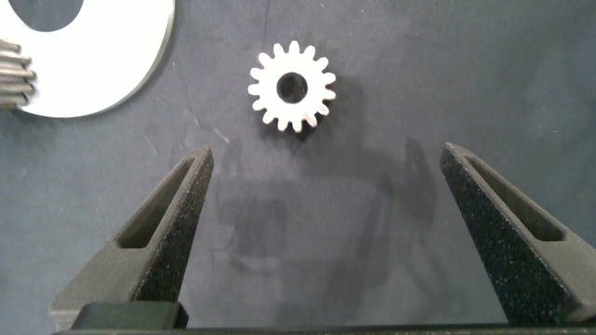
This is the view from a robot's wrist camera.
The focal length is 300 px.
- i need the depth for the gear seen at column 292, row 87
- 15.9 centimetres
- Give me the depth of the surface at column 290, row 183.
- 18.1 centimetres
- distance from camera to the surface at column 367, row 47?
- 16.1 centimetres
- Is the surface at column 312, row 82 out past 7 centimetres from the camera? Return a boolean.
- true
